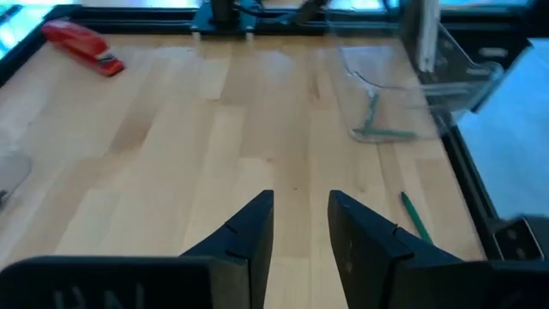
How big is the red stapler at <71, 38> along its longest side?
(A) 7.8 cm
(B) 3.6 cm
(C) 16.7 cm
C
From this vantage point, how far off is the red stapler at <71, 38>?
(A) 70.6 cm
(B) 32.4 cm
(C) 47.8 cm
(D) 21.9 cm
C
